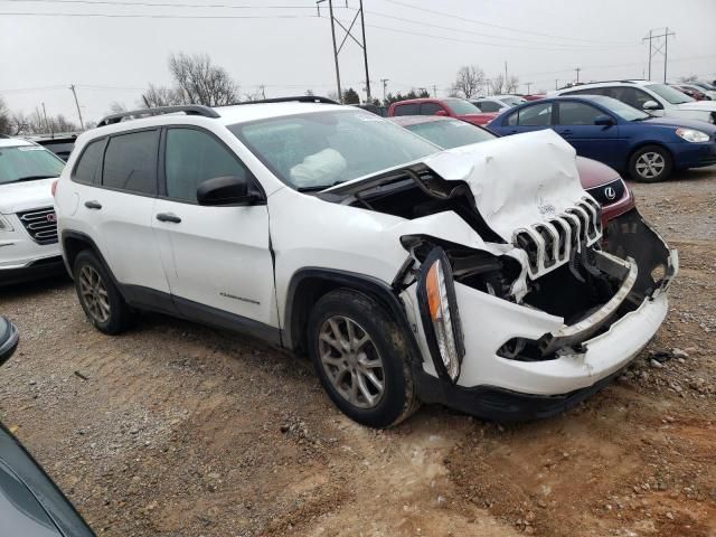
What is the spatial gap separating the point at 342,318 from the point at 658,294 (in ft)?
5.87

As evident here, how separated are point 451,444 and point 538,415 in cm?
52

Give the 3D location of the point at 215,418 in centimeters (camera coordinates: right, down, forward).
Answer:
(-87, 91, 356)

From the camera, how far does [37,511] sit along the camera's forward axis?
5.32 feet

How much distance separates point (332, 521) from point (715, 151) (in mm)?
9136

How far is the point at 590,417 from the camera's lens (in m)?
3.09

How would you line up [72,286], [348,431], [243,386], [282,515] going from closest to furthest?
[282,515], [348,431], [243,386], [72,286]

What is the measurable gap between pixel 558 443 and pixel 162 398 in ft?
8.19

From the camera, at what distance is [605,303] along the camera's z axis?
3.12 m

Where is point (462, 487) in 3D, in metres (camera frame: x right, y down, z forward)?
(0.48, 1.01, 2.72)

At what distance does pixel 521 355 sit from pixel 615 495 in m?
0.70

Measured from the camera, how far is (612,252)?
3943 mm

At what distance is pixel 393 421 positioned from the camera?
10.1ft

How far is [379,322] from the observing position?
9.55ft

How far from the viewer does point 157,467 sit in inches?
125

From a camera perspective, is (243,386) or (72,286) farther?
(72,286)

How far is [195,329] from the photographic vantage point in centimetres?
507

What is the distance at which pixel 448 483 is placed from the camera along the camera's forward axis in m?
2.76

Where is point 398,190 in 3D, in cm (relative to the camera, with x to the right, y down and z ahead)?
(23, -45, 338)

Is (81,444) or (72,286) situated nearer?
(81,444)

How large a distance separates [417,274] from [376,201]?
0.79m

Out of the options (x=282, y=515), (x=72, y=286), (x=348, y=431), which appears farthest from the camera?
(x=72, y=286)

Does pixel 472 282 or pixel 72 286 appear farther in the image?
pixel 72 286
